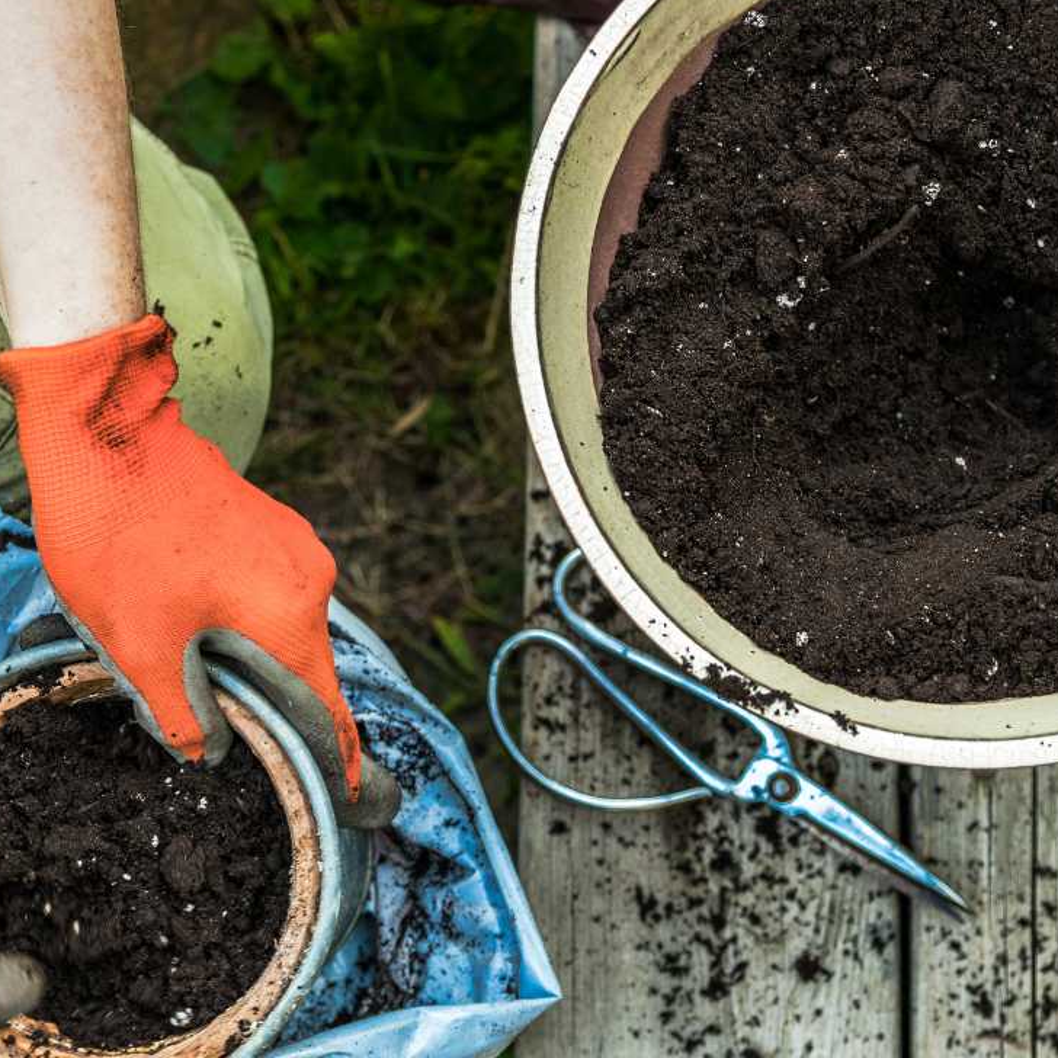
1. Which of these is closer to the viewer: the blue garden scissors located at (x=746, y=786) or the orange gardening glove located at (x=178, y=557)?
Going with the orange gardening glove.
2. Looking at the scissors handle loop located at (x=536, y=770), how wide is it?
Best guess: 4.5 centimetres.
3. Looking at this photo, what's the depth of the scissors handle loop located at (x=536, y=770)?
Estimated at 82.3 centimetres.
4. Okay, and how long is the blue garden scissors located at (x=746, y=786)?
My estimate is 19.3 centimetres.
